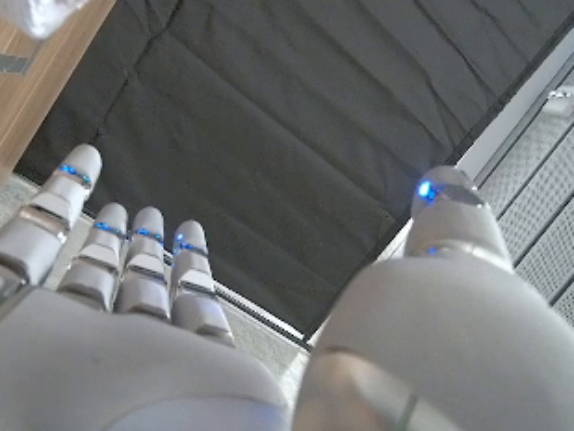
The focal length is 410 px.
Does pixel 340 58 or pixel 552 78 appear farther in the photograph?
pixel 552 78

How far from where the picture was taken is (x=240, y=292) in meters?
1.085

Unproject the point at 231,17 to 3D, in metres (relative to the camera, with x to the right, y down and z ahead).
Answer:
(-0.118, -0.371, 0.826)

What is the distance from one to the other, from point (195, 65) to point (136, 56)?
0.121 metres

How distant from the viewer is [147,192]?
886 millimetres

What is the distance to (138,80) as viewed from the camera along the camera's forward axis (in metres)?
0.793

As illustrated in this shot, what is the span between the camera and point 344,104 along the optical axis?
0.989 meters

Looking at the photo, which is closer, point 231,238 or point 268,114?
point 268,114

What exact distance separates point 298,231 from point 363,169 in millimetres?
215

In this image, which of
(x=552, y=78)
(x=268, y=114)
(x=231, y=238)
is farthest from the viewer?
(x=552, y=78)

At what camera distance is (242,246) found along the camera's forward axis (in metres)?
1.031

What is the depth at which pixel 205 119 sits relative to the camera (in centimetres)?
87.9

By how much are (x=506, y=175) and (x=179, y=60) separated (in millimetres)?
1696

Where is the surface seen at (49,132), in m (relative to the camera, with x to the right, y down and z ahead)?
(-0.476, -0.153, 0.758)

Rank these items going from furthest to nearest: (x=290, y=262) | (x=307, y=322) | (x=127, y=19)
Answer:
1. (x=307, y=322)
2. (x=290, y=262)
3. (x=127, y=19)

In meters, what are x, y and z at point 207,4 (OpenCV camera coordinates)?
(-0.163, -0.386, 0.799)

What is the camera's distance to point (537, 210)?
1.806 m

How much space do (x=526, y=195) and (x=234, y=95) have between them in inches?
58.43

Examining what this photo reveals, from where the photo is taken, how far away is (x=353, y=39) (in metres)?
0.940

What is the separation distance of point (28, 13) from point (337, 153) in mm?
959

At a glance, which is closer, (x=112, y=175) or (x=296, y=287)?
(x=112, y=175)

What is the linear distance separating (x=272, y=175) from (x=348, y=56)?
0.974 ft

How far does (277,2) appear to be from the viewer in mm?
852
